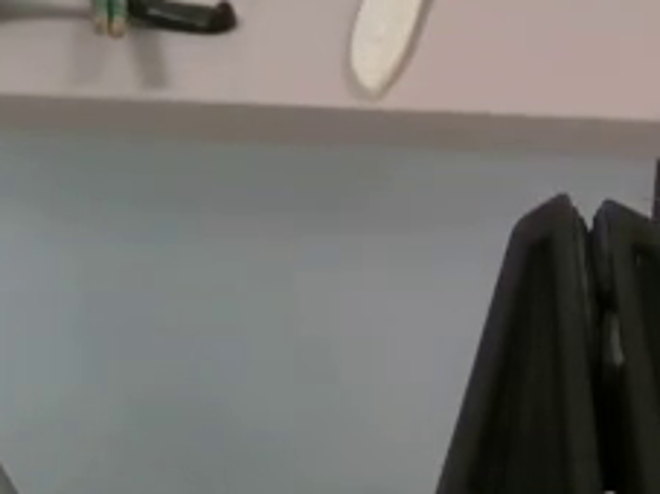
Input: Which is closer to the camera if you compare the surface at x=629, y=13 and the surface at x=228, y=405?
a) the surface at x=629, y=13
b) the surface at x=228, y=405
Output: a) the surface at x=629, y=13
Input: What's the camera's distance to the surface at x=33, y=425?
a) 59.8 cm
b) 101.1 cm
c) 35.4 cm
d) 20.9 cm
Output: a) 59.8 cm
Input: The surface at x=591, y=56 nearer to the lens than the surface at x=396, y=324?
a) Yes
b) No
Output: a) Yes
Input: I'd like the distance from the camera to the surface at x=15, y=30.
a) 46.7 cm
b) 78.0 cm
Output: a) 46.7 cm
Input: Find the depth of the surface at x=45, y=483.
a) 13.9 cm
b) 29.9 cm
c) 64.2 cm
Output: c) 64.2 cm
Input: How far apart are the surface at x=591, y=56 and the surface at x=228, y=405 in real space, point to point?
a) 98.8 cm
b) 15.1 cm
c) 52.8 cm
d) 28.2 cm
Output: d) 28.2 cm
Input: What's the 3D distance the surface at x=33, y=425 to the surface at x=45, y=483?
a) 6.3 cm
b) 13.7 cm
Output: a) 6.3 cm
